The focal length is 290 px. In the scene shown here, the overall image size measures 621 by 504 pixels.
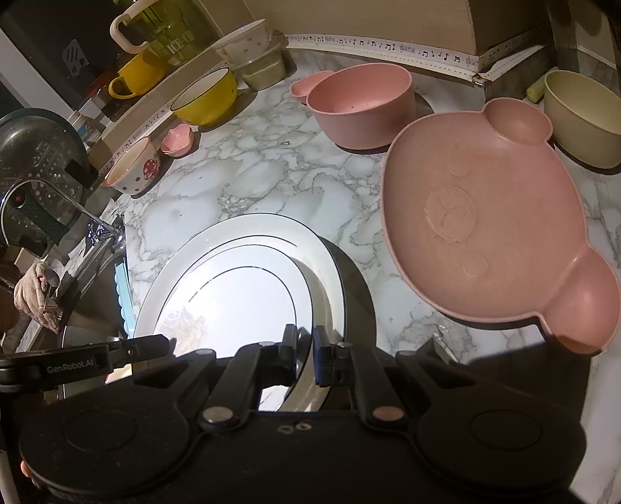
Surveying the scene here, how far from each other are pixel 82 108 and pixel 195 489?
73.3 centimetres

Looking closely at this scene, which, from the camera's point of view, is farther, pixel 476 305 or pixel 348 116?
pixel 348 116

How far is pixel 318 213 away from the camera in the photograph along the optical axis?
264 mm

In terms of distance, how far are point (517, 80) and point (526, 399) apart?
0.335 meters

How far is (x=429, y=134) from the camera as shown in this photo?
22.4cm

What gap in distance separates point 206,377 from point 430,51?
34.0 centimetres

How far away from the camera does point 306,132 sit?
0.339 meters

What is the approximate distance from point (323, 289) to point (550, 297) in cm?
15.0

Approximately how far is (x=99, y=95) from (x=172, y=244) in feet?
1.362

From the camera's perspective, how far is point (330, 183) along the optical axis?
276 mm

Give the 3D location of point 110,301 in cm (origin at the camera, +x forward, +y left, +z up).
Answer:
(41.4, 33.4, -6.6)

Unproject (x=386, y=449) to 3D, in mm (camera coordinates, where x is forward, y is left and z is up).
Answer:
(46, -16, -36)

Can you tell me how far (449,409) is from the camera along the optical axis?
0.054m

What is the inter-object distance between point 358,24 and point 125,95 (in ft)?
1.537

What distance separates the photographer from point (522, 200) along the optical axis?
18.2 centimetres

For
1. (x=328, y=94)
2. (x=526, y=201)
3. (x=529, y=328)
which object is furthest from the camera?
(x=328, y=94)

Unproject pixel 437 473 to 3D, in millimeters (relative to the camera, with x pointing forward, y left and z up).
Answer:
(37, -23, -37)

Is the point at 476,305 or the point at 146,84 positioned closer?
the point at 476,305

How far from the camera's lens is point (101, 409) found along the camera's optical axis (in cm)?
4.8

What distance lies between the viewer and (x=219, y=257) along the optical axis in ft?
0.712

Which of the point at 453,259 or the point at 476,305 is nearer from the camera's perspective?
the point at 476,305

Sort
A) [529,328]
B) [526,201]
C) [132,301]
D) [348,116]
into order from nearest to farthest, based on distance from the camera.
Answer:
[529,328]
[526,201]
[348,116]
[132,301]

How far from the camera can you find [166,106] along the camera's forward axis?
0.484m
